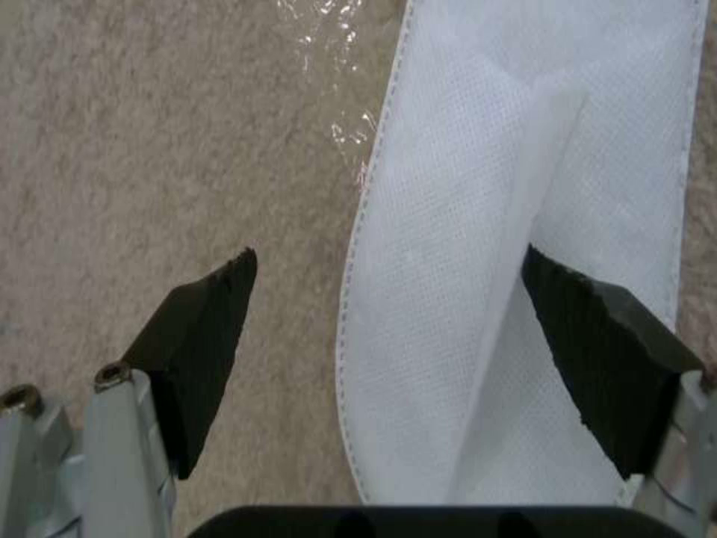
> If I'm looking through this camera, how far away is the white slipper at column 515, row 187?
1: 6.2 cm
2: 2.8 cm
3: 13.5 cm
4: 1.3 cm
3
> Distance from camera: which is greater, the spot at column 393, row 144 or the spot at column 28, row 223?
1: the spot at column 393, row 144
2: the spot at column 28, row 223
2
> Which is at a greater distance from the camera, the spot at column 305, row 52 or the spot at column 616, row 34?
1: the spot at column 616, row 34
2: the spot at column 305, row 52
2
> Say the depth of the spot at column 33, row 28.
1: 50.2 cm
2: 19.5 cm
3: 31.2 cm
2
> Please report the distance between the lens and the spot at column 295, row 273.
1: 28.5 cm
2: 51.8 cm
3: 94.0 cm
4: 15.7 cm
4
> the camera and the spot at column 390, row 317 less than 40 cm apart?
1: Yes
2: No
1
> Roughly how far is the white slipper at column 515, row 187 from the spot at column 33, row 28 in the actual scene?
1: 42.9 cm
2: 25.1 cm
2
